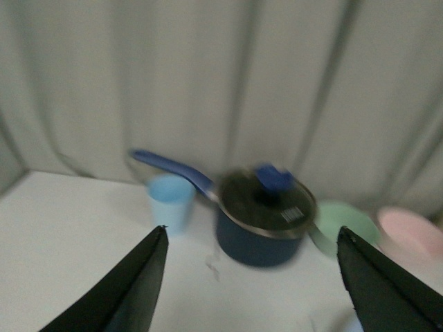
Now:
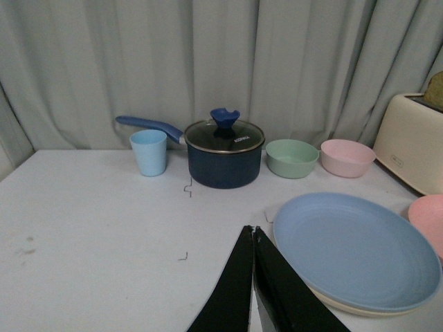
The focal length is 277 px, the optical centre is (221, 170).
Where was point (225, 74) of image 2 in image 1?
[279, 120]
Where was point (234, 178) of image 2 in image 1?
[274, 260]
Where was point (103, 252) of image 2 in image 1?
out of view
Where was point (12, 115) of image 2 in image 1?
[2, 131]
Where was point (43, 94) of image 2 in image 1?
[43, 112]
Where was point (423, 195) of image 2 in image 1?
out of view
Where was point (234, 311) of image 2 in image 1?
on the gripper
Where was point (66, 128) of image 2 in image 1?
[68, 153]
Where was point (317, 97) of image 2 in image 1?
[386, 159]
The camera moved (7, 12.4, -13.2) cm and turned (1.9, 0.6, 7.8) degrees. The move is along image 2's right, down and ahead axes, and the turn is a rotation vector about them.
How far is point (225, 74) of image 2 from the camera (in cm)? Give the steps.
In image 1: (279, 120)
Lens distortion: small
With the camera's turn undone = (279, 120) rotated by (-1.9, -0.6, -7.8) degrees = (269, 122)
Disparity in y = 122 - 74 = 48 px
Pixels from centre = 122 - 170 = -48 px
Depth = (focal length * move down - pixels from centre * move ahead) / disparity = (277 * 12.4 - (-48) * (-13.2)) / 48 = (3434.8 - 633.6) / 48 = 2801.2 / 48 = 58.4 cm
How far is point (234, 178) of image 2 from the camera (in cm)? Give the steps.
In image 1: (274, 260)
Lens distortion: small
With the camera's turn undone = (274, 260) rotated by (-1.9, -0.6, -7.8) degrees = (284, 262)
Disparity in y = 262 - 178 = 84 px
Pixels from centre = 262 - 170 = 92 px
Depth = (focal length * move down - pixels from centre * move ahead) / disparity = (277 * 12.4 - 92 * (-13.2)) / 84 = (3434.8 - (-1214.4)) / 84 = 4649.2 / 84 = 55.3 cm
